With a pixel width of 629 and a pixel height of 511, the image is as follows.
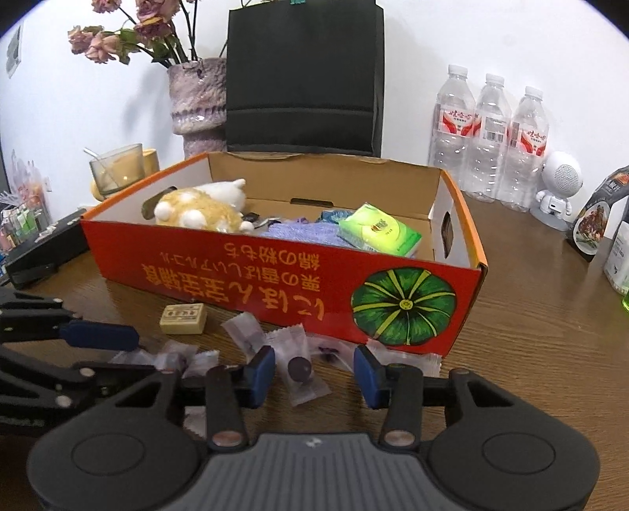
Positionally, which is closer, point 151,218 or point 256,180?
point 151,218

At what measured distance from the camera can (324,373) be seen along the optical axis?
0.168 meters

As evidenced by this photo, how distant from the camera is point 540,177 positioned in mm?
368

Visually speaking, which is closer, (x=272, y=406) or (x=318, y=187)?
(x=272, y=406)

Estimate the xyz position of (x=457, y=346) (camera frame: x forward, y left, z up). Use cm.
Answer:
(18.2, -9.8, -4.4)

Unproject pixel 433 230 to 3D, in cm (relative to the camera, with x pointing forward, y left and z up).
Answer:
(30.6, -13.2, 5.9)

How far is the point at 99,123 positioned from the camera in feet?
2.147

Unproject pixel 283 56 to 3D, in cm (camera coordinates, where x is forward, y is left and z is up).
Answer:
(34.1, 4.8, 34.2)

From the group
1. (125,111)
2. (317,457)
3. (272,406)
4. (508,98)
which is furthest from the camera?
(125,111)

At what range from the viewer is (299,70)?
0.349 metres

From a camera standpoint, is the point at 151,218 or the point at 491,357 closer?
the point at 491,357

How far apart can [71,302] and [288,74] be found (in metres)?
0.415

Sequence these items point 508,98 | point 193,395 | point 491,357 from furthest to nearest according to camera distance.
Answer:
point 508,98 > point 491,357 > point 193,395

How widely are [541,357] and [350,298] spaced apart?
159 millimetres

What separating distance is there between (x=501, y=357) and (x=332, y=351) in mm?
121

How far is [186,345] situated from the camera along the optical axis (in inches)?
7.20

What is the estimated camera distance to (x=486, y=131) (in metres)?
0.357

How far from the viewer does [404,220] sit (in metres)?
0.342

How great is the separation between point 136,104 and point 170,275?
0.734 metres

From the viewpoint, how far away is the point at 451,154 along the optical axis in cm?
41.2

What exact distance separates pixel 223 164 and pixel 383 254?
328 millimetres

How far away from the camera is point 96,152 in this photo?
0.726 m

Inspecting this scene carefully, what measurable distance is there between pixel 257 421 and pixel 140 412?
0.312ft
